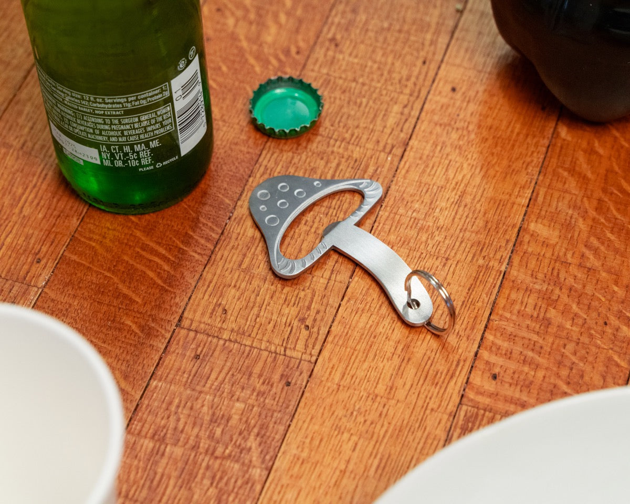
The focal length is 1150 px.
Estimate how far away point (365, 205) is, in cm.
44.6
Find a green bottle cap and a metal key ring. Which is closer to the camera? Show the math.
Green bottle cap: pixel (285, 107), depth: about 48.2 cm
Metal key ring: pixel (441, 294), depth: about 40.5 cm
Compare the depths: 40.5 < 48.2
Closer to the camera: metal key ring
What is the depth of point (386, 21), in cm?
51.1
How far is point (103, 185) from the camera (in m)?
0.434
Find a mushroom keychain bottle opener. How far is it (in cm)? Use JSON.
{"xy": [346, 241], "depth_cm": 43.5}
